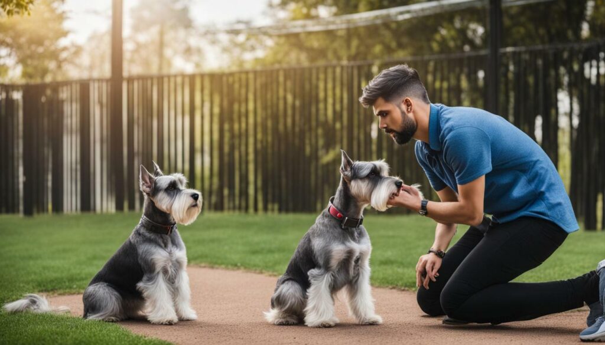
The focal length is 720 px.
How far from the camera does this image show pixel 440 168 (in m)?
5.63

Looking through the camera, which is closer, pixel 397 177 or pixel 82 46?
pixel 397 177

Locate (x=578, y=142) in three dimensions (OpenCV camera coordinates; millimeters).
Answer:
(4822, -526, 12539)

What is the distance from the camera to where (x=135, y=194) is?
52.8ft

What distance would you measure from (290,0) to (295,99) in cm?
1345

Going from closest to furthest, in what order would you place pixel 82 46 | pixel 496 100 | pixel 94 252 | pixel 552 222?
pixel 552 222, pixel 94 252, pixel 496 100, pixel 82 46

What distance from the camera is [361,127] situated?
14.5 m

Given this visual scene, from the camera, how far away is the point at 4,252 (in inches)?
422

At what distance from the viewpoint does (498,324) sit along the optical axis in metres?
5.52

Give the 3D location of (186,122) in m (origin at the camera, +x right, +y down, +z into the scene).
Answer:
(-2.55, -1.10, 15.88)

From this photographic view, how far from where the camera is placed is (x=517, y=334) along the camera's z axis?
205 inches

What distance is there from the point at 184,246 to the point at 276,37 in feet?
78.9

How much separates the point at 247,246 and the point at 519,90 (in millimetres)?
5897

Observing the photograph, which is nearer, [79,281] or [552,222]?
[552,222]

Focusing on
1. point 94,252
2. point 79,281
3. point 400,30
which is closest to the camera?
point 79,281

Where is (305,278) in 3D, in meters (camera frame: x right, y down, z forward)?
(0.02, 0.84, 5.69)

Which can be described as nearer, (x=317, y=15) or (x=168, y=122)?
(x=168, y=122)

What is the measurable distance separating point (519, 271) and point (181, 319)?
8.91 feet

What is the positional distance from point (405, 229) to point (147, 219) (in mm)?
7288

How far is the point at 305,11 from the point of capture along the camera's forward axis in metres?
26.7

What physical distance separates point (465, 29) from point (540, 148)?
56.3ft

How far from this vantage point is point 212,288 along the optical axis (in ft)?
25.6

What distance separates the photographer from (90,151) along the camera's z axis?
16.6 meters
